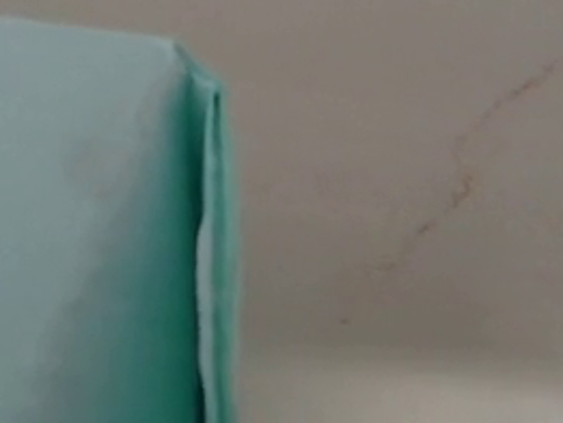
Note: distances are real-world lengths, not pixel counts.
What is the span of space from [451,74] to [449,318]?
1.71 inches

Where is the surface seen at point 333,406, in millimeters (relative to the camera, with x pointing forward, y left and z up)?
(155, -9, -35)

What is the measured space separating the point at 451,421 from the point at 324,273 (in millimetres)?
34

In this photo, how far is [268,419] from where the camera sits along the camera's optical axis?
15.6 cm

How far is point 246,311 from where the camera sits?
157 millimetres

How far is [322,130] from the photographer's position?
15.9 cm

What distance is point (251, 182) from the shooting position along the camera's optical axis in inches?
6.28

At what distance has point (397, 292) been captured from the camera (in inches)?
6.08

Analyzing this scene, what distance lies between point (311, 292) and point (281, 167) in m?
0.02

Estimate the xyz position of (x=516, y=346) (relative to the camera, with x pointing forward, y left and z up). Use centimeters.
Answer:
(15.1, -4.0, -2.3)

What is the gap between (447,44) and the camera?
15.7 cm

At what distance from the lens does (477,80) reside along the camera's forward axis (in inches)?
6.12

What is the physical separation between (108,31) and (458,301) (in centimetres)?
7.9

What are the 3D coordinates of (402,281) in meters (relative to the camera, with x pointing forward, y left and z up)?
(0.155, -0.021, -0.012)

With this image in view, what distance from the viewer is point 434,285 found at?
154 mm

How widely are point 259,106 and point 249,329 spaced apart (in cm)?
4.1

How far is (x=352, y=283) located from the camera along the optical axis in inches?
6.13

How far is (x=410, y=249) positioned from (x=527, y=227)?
0.066 ft
